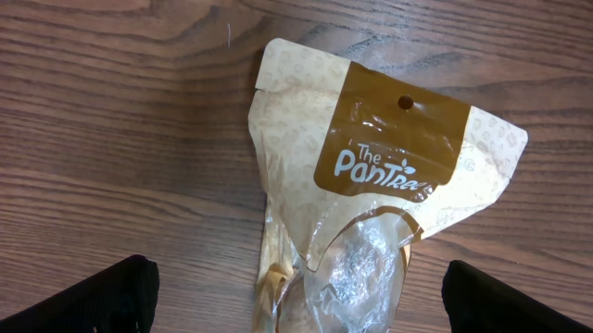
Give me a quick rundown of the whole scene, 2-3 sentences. A crinkled cream pouch with a brown printed label and a clear window lies on a dark brown wood-grain surface. Dark gripper fingers poke in at the lower left and lower right. Nothing else is on the surface in view.
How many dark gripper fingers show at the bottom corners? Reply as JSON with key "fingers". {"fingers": 2}
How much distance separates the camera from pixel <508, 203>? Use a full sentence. From where the picture was taken, pixel <508, 203> is about 8.2 inches away.
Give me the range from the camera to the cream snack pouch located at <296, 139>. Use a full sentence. Relative to the camera, the cream snack pouch located at <296, 139> sits at a depth of 5.9 inches.
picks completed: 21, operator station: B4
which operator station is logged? B4
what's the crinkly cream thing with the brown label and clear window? a plastic pouch
